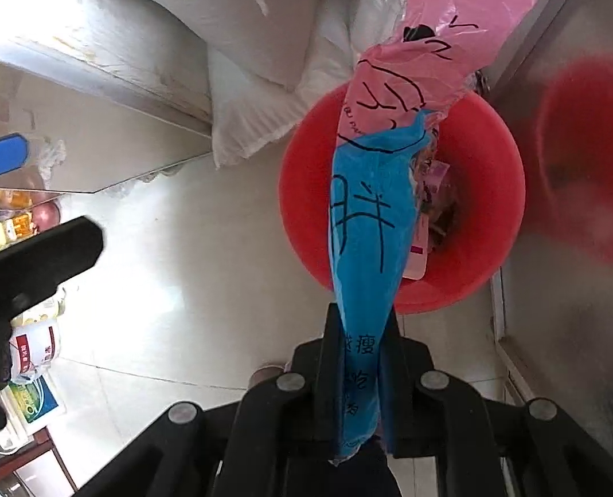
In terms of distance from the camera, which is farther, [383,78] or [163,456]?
[383,78]

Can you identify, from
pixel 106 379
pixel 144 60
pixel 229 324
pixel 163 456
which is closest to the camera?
pixel 163 456

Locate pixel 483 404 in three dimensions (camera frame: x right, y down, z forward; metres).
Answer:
(0.037, 0.035, 0.064)

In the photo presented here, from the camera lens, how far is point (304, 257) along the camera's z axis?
1.056 feet

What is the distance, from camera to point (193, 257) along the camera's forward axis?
0.645 meters

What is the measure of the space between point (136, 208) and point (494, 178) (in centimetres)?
65.9

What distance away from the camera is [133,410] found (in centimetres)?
75.8

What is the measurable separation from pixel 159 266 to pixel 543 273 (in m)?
0.658

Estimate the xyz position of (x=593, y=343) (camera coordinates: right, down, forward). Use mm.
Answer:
(188, 70, 170)

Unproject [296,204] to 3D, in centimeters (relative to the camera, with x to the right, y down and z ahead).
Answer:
(-1.0, -4.2, 32.9)

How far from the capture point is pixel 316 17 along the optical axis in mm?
344

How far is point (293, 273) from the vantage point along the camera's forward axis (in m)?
0.590

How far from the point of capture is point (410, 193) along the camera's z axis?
0.107m

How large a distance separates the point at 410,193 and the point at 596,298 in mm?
170

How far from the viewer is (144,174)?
2.150ft

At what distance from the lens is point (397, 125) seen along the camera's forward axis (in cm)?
10.9

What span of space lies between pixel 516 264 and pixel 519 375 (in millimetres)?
133

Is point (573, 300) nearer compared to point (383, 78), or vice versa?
point (383, 78)

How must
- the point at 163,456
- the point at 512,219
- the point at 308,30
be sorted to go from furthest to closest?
1. the point at 308,30
2. the point at 512,219
3. the point at 163,456

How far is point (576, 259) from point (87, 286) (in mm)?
931

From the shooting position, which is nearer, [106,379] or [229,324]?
[229,324]

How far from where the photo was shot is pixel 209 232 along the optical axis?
24.76 inches
